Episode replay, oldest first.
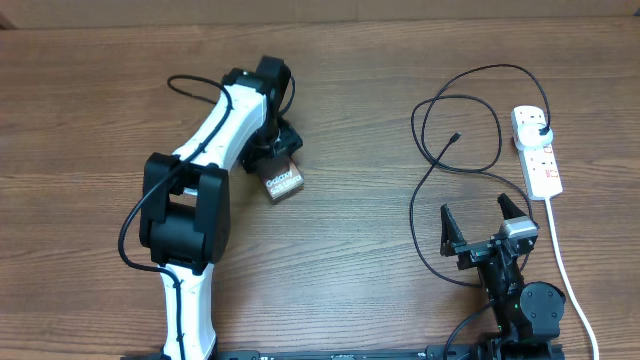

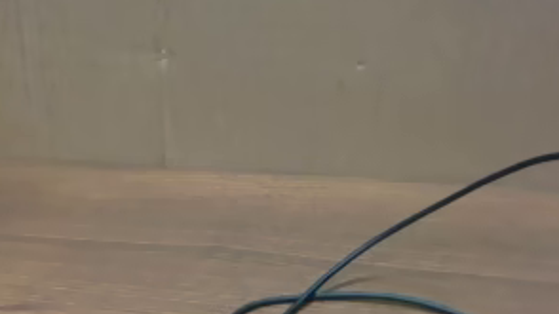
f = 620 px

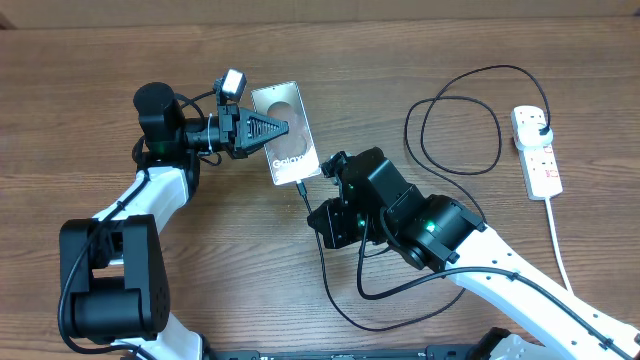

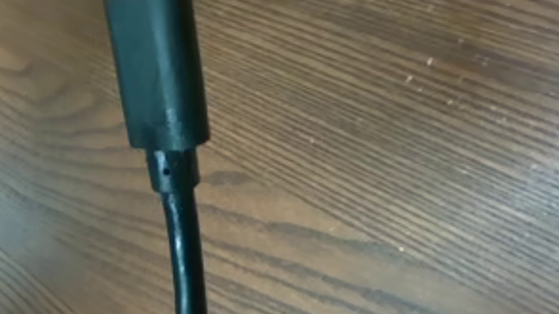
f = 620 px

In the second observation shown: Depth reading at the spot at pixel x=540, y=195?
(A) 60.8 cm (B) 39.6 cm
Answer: (A) 60.8 cm
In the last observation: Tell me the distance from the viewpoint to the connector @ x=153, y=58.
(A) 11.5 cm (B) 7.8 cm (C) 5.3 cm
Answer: (B) 7.8 cm
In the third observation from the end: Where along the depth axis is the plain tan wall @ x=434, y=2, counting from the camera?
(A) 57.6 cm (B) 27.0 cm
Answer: (A) 57.6 cm
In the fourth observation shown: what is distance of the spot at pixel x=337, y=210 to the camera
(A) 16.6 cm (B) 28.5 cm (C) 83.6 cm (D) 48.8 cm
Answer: (B) 28.5 cm
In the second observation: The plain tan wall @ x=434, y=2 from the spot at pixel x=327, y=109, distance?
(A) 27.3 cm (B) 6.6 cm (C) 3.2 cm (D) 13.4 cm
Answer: (D) 13.4 cm
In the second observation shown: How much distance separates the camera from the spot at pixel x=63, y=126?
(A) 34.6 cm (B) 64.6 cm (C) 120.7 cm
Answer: (B) 64.6 cm
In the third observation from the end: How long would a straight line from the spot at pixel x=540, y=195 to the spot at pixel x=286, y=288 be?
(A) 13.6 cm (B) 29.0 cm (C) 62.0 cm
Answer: (B) 29.0 cm
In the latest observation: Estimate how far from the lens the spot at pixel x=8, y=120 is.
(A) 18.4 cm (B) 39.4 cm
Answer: (B) 39.4 cm
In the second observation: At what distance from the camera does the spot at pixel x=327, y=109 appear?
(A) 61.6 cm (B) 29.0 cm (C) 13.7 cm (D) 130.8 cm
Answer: (A) 61.6 cm
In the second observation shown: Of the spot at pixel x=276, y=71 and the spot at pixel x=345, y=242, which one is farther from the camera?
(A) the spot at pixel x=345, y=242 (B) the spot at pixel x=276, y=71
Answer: (B) the spot at pixel x=276, y=71
